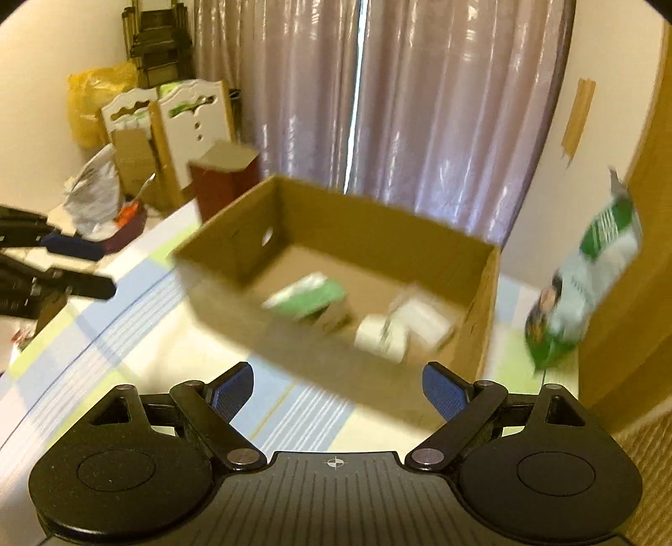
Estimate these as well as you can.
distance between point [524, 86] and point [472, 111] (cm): 25.1
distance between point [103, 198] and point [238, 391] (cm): 122.7
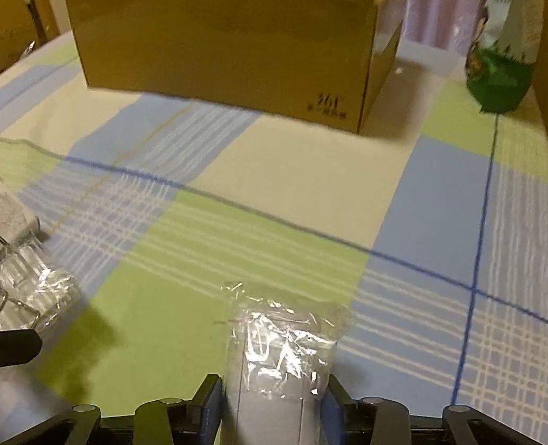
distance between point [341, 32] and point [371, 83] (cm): 6.1
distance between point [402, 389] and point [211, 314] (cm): 11.6
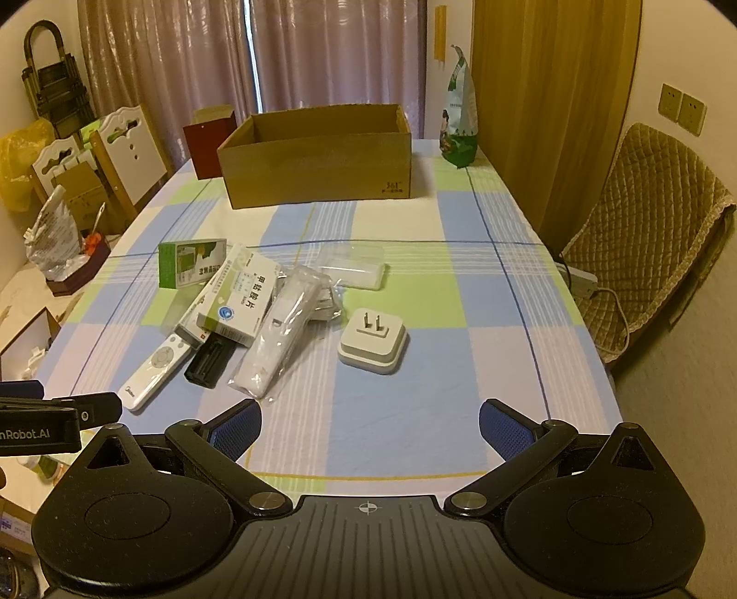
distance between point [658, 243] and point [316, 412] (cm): 81.3
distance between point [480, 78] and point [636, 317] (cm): 70.7
